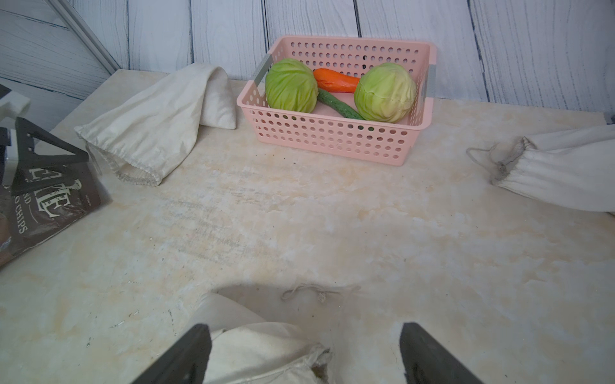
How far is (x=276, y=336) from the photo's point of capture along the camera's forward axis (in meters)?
0.184

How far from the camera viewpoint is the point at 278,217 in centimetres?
32.9

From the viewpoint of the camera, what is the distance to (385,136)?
0.300 metres

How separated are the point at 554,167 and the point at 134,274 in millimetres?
585

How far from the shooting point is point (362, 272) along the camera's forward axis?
0.915 ft

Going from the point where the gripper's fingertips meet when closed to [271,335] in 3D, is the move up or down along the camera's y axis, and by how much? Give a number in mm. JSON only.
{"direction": "down", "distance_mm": 53}

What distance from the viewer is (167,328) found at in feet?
0.903

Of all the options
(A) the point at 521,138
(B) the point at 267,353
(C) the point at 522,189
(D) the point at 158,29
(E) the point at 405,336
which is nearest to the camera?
(E) the point at 405,336

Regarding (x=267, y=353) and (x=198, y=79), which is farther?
(x=198, y=79)

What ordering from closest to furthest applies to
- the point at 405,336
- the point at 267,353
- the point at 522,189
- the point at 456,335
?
the point at 405,336, the point at 267,353, the point at 456,335, the point at 522,189

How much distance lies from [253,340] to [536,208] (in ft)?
1.279

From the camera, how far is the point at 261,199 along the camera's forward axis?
1.140 ft

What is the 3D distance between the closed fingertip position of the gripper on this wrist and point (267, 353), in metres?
0.107

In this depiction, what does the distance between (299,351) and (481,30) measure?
1.595ft

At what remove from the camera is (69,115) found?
1.722 ft

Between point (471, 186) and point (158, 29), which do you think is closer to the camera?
point (471, 186)

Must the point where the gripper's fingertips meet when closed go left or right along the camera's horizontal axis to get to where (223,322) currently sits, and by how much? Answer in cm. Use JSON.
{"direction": "left", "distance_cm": 8.1}

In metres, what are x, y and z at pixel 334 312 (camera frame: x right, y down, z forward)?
(0.037, 0.122, 0.262)

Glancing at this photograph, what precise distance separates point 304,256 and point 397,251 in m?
0.124

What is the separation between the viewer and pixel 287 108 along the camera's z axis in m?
0.373

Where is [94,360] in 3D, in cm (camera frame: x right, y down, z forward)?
(-26.2, 18.1, 26.8)

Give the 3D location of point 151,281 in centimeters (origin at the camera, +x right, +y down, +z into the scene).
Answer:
(-21.7, 10.2, 30.6)

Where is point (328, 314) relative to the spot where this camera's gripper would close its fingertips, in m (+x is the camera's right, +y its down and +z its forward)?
(0.028, 0.073, 0.166)

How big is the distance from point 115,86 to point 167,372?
2.452ft

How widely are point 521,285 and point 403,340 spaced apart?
0.272m

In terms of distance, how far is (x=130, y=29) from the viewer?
1.715 feet
